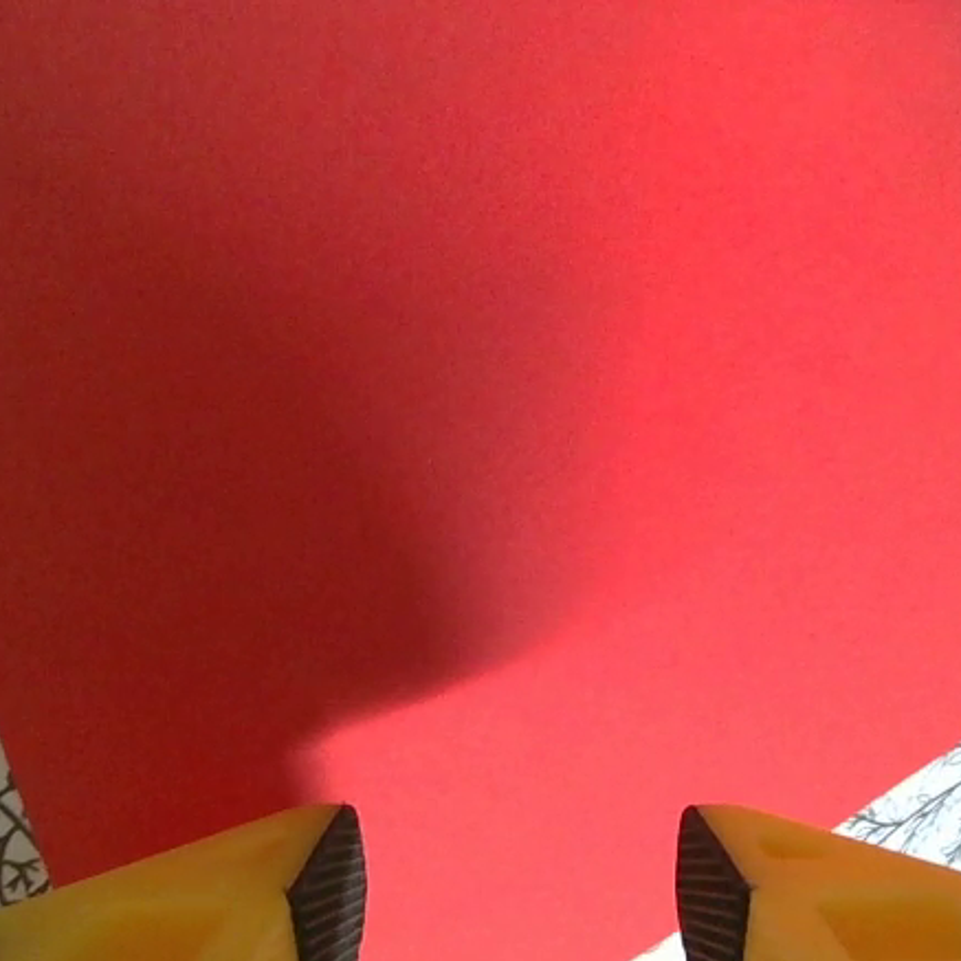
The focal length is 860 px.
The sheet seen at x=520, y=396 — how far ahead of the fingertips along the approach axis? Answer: 2.7 centimeters
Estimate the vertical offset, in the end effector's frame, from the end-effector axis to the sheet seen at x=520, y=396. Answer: 4.2 centimeters up
